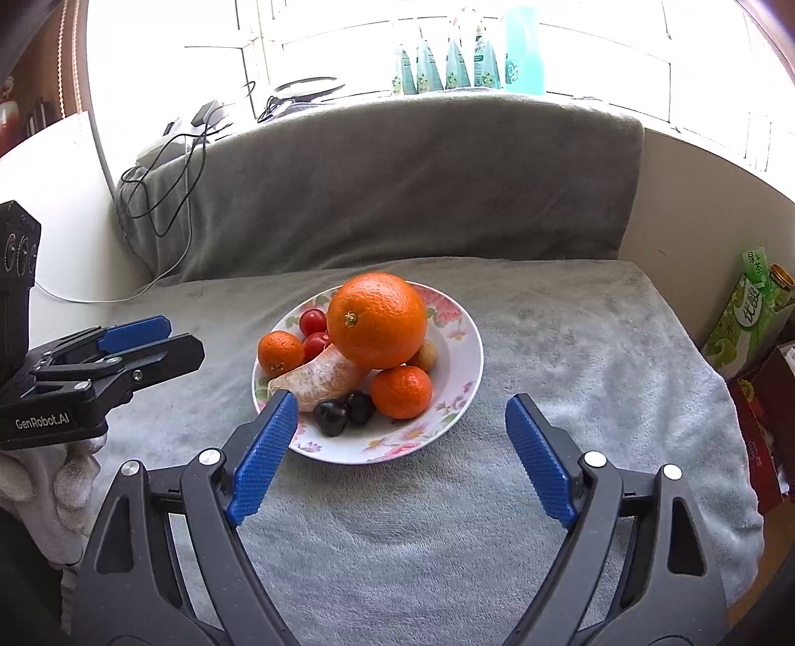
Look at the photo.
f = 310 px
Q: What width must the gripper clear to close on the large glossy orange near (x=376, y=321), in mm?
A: 62
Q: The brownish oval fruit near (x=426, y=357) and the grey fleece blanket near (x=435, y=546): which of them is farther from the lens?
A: brownish oval fruit
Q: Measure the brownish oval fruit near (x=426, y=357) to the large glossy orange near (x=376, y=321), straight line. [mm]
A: 68
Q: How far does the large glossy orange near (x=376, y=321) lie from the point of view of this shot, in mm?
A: 175
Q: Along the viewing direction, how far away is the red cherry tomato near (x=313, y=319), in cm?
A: 25.7
